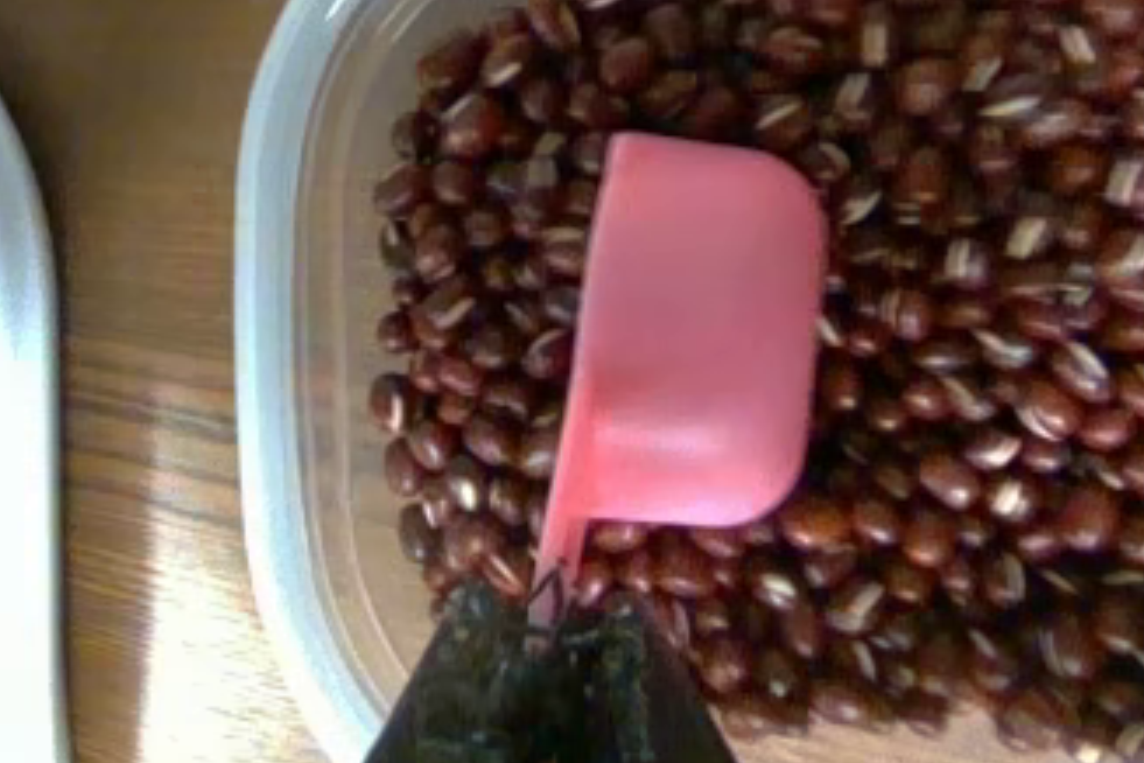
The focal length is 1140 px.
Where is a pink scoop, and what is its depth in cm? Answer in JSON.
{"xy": [704, 257], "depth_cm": 11.4}
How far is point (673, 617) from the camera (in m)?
0.139
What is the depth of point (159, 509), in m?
0.258
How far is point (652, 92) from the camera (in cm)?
13.5
